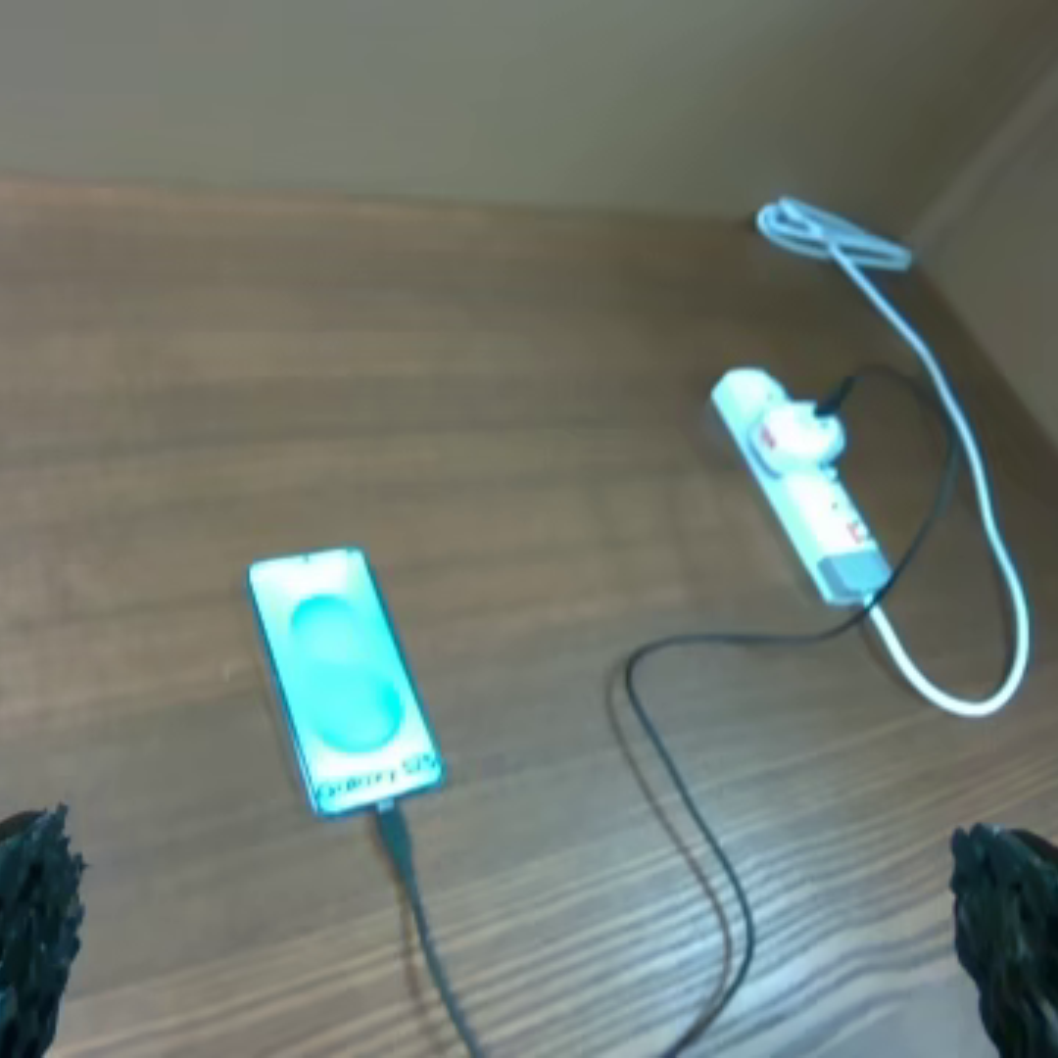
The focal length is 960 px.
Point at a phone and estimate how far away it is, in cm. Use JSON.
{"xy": [368, 759], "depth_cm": 48.2}
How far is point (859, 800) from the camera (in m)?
0.599
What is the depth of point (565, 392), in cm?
70.0
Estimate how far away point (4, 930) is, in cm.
8.2
